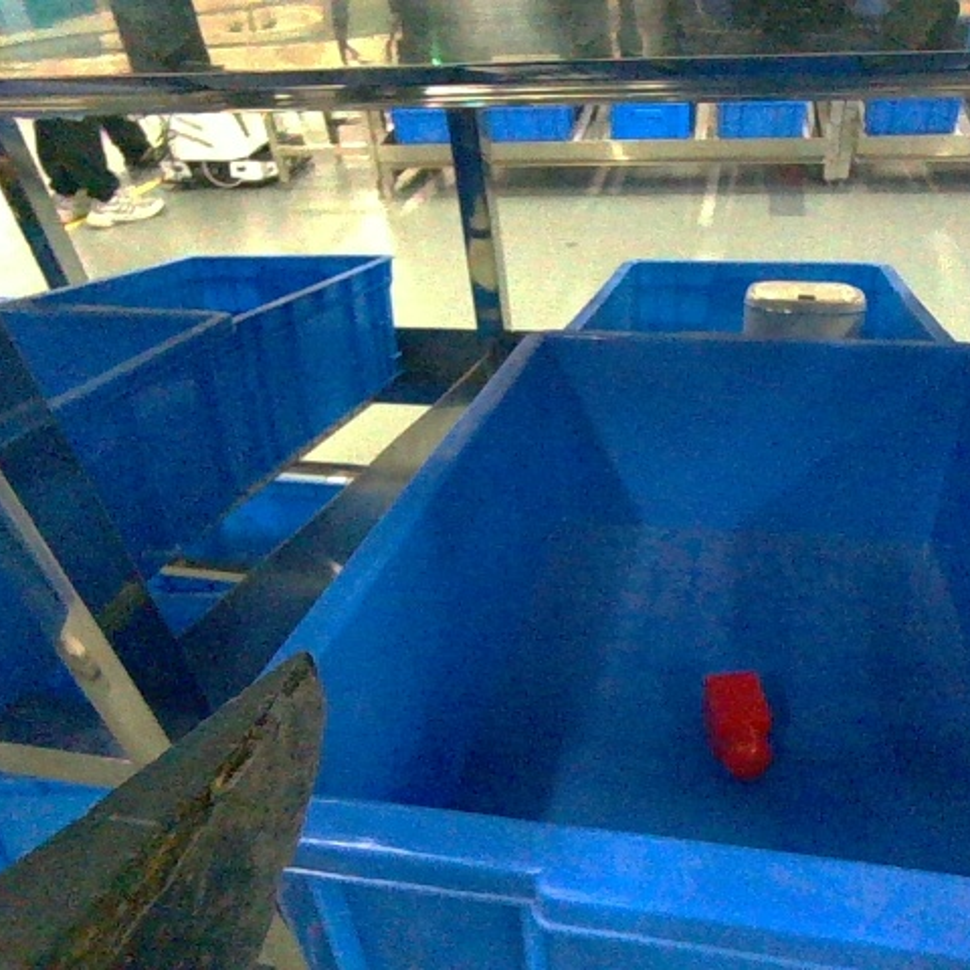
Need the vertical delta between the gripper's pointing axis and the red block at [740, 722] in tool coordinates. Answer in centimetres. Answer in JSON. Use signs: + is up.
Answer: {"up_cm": -26.4}
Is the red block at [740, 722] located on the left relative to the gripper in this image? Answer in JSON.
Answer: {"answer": false}
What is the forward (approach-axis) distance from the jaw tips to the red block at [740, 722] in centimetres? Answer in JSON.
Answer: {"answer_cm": 25.3}
